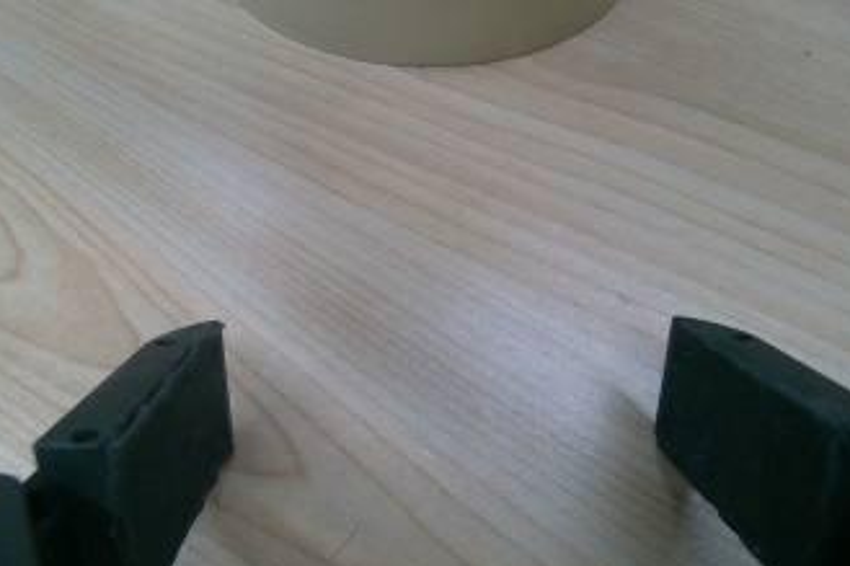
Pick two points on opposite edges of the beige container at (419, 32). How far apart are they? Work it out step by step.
Real size ≈ 8.2 cm
Edge pixels: (280, 32), (577, 32)
Size in pixels = 577 - 280 = 297 px
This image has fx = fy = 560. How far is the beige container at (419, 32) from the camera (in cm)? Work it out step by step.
Distance = focal length * real size / size in pixels = 560 * 8.2 / 297 = 15.5 cm
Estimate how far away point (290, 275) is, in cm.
11.8
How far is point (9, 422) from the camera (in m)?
0.10
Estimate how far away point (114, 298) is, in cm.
11.5
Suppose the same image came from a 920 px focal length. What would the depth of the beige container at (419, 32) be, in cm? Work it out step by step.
Distance = focal length * real size / size in pixels = 920 * 8.2 / 297 = 25.4 cm
